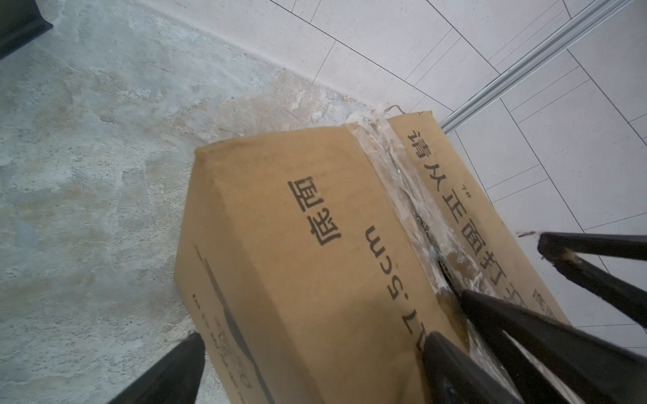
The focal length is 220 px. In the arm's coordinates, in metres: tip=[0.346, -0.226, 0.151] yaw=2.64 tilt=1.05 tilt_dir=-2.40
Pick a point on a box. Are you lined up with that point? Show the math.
Box: at (315, 298)
Spot straight below the gripper: (310, 346)
Offset right in the image ≈ -0.014 m, after correcting for the viewing angle (in raw pixels, the point is right of the landing spot)
Offset up in the image ≈ 0.013 m
Image right, in the arm's axes = (cos(yaw), sin(yaw)) = (cos(2.64), sin(2.64)) = (-0.877, 0.481)
Image up, in the arm's axes = (-sin(yaw), cos(yaw)) = (-0.481, -0.877)
Move = offset right × image right + offset up × image up = -0.014 × (-0.877, 0.481) + 0.013 × (-0.481, -0.877) = (0.006, -0.018) m
Goal = tip + move = (0.346, -0.226) + (0.006, -0.018) = (0.352, -0.244) m
Distance to move = √(0.006² + (-0.018)²) = 0.019 m
Lined up (within 0.02 m)? 0.019 < 0.02, so yes
